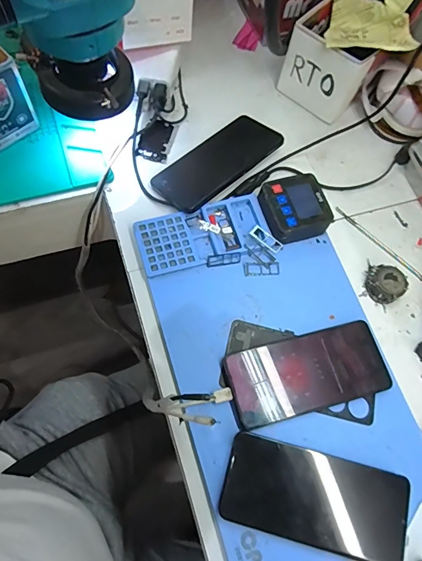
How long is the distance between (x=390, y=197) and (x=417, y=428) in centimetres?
28.6

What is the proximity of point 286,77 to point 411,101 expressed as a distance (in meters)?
0.17

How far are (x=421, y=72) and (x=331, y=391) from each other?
1.321 ft

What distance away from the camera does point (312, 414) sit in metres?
0.37

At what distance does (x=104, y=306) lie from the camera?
45.62 inches

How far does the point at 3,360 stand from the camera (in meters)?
1.09

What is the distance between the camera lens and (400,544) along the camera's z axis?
12.89 inches

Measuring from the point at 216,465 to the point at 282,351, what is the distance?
0.13 metres

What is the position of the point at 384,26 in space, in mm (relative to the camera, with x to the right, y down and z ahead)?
(213, -312, 473)

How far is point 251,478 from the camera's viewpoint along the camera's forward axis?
0.34 m

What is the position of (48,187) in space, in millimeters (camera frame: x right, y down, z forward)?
(-192, -110, 441)

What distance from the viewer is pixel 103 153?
46.1cm

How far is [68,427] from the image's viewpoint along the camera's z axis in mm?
493

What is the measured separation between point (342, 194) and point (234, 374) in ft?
0.90

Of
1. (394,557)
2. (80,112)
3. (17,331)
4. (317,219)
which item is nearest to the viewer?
(394,557)

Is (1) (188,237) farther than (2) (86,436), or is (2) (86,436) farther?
(2) (86,436)

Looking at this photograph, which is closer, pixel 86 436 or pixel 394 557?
pixel 394 557

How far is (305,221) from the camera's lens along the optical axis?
42.2cm

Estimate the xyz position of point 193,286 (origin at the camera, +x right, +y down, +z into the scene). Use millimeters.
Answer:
(-19, 7, 409)

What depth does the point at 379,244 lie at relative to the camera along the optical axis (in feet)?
1.52

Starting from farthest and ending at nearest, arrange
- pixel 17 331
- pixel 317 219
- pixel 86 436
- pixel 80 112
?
pixel 17 331, pixel 86 436, pixel 317 219, pixel 80 112

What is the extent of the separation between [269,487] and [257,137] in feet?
1.30

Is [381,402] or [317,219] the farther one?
[317,219]
